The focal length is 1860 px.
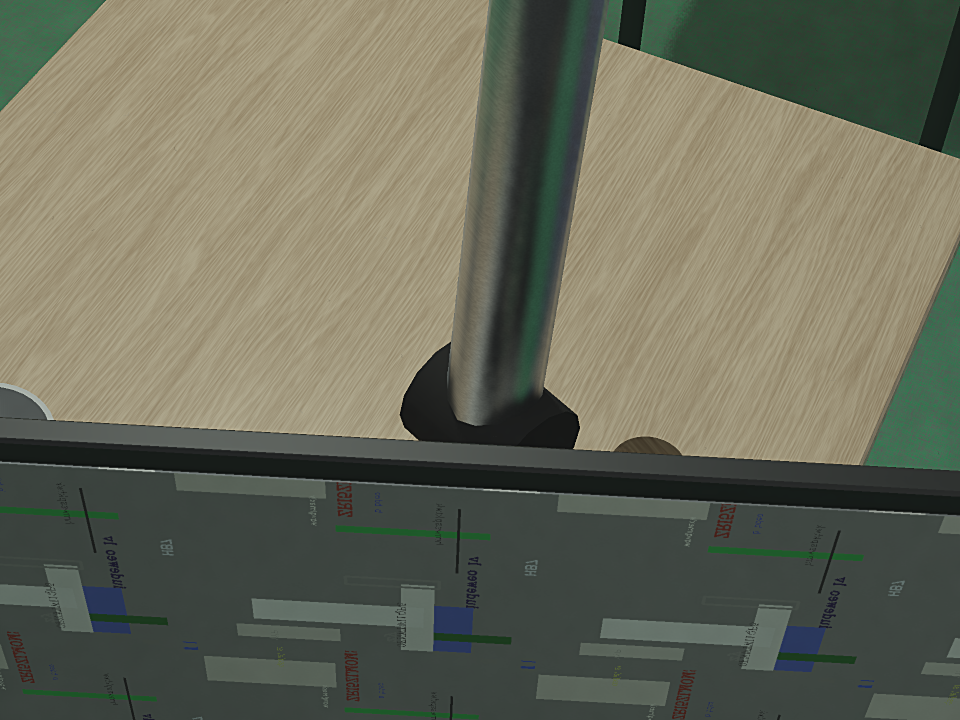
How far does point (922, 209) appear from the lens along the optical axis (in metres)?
1.224

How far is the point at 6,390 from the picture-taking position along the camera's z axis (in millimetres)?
1006

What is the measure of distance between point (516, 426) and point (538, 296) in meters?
0.081

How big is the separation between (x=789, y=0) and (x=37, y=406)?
67.40 inches

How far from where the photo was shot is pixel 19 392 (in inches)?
39.52

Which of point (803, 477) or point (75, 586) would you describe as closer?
point (803, 477)

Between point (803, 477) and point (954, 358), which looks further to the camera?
point (954, 358)

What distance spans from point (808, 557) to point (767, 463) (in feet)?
0.115

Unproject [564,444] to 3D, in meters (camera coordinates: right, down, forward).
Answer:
(0.041, 0.041, 0.892)

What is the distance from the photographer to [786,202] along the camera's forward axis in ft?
4.015

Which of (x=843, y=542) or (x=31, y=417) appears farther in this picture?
(x=31, y=417)

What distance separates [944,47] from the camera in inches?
96.35

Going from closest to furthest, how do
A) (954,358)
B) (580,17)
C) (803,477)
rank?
(803,477)
(580,17)
(954,358)

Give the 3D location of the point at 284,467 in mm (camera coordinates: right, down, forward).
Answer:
(-49, 27, 464)

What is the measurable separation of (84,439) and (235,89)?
84.2 centimetres

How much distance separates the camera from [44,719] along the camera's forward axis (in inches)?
22.52

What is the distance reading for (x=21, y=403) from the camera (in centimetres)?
100.9

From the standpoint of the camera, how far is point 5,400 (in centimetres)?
101.2

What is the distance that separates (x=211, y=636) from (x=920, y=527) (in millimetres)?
200

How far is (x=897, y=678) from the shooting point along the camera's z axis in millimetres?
529

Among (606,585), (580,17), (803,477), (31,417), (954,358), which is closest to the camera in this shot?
(803,477)

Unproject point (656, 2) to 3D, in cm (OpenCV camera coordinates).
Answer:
(23.6, -47.9, 248.6)

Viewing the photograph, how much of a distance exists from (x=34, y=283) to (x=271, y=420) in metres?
0.186
